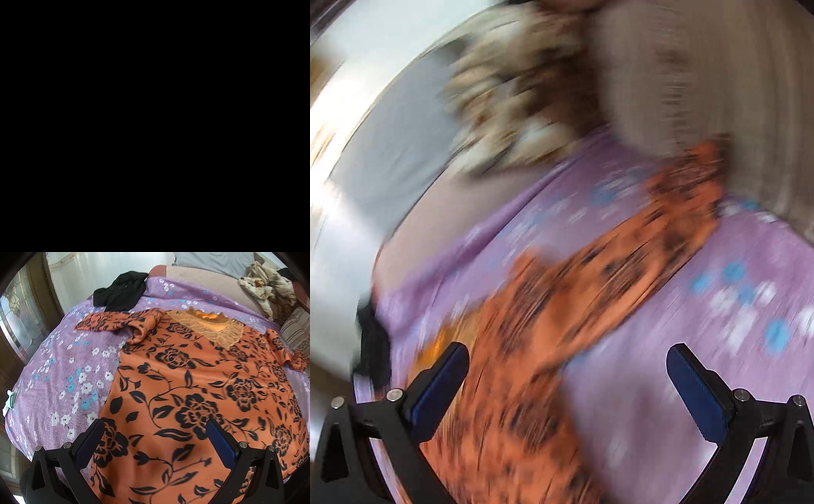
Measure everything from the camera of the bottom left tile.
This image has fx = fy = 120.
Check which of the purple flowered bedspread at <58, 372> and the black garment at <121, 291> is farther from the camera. the black garment
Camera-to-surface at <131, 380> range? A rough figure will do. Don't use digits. nineteen centimetres
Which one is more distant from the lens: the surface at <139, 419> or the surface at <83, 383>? the surface at <83, 383>
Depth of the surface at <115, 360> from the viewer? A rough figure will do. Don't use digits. twenty-three centimetres
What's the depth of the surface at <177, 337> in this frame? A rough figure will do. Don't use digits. twenty-seven centimetres
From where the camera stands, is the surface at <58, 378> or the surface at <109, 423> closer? the surface at <109, 423>
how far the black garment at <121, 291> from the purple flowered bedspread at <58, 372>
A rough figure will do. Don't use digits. forty-three centimetres
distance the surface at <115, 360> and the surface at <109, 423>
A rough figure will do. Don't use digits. thirteen centimetres
